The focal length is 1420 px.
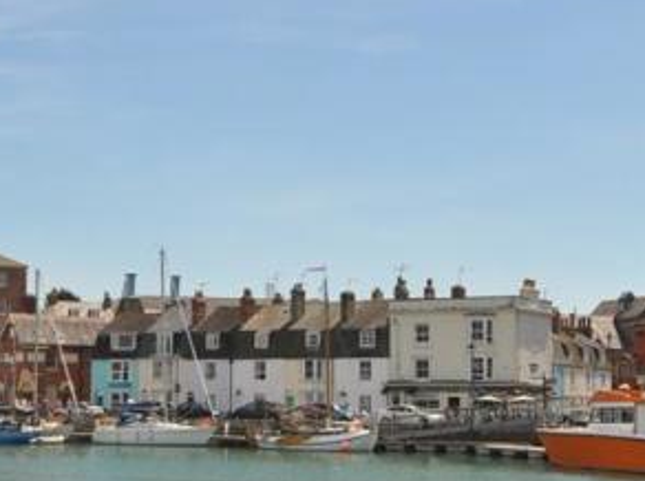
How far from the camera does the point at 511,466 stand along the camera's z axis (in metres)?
70.0

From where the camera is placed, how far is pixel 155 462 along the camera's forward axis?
7084cm

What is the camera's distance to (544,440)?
69237mm

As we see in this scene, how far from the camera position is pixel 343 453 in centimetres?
7915
